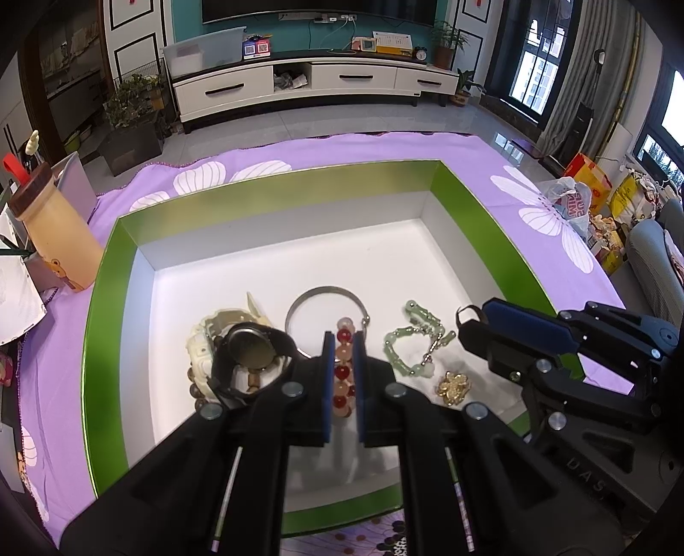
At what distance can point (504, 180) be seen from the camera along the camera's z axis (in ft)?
1.124

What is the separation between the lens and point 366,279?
0.705ft

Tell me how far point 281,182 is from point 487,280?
0.173 metres

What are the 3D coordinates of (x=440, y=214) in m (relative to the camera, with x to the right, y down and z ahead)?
(0.091, -0.053, 0.225)

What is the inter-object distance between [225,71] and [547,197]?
1710 millimetres

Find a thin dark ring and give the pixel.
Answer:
[466, 311]

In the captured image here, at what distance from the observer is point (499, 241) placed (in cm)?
16.1

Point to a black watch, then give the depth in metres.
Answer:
(252, 347), 0.146 metres

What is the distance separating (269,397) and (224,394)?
5.5cm

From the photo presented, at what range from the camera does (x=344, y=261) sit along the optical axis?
0.734ft

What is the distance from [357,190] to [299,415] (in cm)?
17.7

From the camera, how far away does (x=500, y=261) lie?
16.3 cm

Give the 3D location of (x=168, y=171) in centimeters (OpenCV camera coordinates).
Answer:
(-24.9, -14.4, 29.7)

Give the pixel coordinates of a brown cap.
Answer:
(32, 190)

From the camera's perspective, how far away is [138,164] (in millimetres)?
1121

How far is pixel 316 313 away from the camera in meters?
0.194

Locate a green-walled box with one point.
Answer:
(107, 308)

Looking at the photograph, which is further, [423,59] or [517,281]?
[423,59]

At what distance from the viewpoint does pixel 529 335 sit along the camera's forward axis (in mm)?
107

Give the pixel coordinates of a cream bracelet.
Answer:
(201, 342)

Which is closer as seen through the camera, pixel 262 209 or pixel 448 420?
pixel 448 420

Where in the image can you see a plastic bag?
(564, 201)
